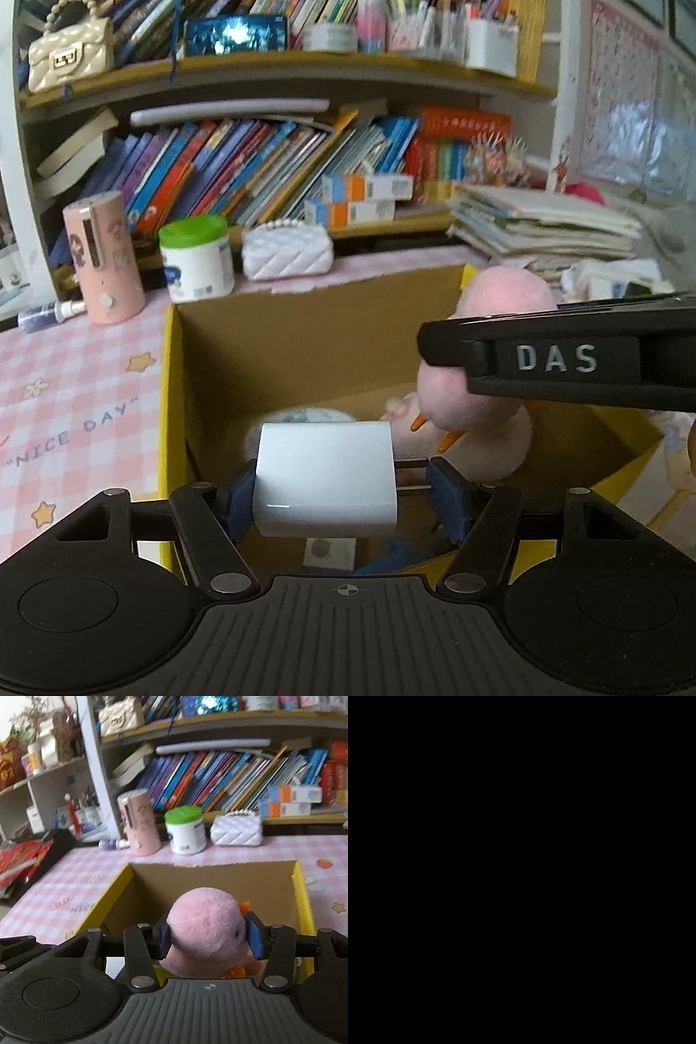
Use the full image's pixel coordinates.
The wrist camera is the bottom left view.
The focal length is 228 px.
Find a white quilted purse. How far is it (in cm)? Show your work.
Pixel: (236, 831)
Opposite edges: (210, 828), (262, 828)
Span in pixels = 262 − 210 = 52 px
Actual span ≈ 12.6 cm
Distance from the camera = focal length × actual span / span in pixels = 228 × 12.6 / 52 = 55.2 cm
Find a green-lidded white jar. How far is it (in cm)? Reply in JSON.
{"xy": [186, 831], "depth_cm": 52.9}
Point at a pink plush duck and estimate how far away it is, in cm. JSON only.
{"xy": [207, 927], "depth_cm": 10.8}
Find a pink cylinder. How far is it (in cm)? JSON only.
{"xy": [139, 822], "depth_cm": 54.8}
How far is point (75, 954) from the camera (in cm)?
7.0
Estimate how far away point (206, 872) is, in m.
0.30
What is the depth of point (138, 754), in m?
0.60
